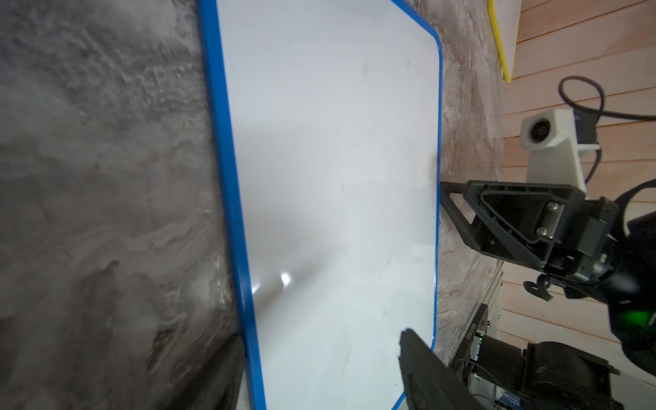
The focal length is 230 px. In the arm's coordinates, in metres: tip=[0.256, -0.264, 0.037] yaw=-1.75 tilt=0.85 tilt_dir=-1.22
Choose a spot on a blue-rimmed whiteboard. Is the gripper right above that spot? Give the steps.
Blue-rimmed whiteboard: pixel (324, 73)
Spot straight below the gripper: (287, 317)
Error right in the image ≈ 0.022 m
Error up in the image ≈ 0.114 m
Image right, in the arm's axes = (cos(yaw), sin(yaw)) = (cos(-1.75), sin(-1.75)) = (-0.178, -0.984)
Image up, in the arm's axes = (-sin(yaw), cos(yaw)) = (0.984, -0.178)
Move = error right × image right + error up × image up = 0.022 × (-0.178, -0.984) + 0.114 × (0.984, -0.178) = (0.108, -0.042) m
New position = tip + move = (0.256, -0.264) + (0.108, -0.042) = (0.364, -0.306) m
Distance to move = √(0.108² + (-0.042)²) = 0.116 m
Lined up (within 0.02 m)? 0.116 ≥ 0.02, so no
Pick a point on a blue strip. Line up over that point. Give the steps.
Blue strip: pixel (208, 14)
Spot straight below the gripper: (287, 317)
Error right in the image ≈ -0.033 m
Error up in the image ≈ 0.114 m
Image right, in the arm's axes = (cos(yaw), sin(yaw)) = (cos(-1.75), sin(-1.75)) = (-0.178, -0.984)
Image up, in the arm's axes = (-sin(yaw), cos(yaw)) = (0.984, -0.178)
Move = error right × image right + error up × image up = -0.033 × (-0.178, -0.984) + 0.114 × (0.984, -0.178) = (0.118, 0.012) m
New position = tip + move = (0.256, -0.264) + (0.118, 0.012) = (0.374, -0.252) m
Distance to move = √(0.118² + 0.012²) = 0.119 m
Lined up to begin with (within 0.02 m)? 0.119 ≥ 0.02, so no
